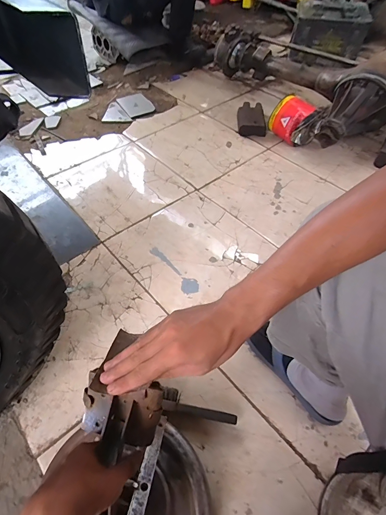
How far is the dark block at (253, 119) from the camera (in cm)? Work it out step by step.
Opposite edges: (247, 101), (247, 137)
Actual size: about 16.5 cm
Size in pixels = 137 - 101 = 36 px
Focal length: about 300 px
Distance = focal length * actual size / size in pixels = 300 * 16.5 / 36 = 137.5 cm
